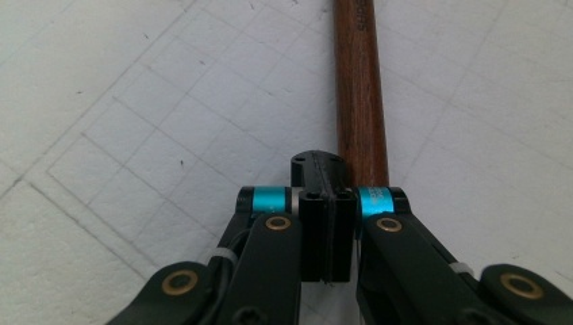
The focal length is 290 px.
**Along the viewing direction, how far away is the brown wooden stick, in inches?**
4.1 inches.

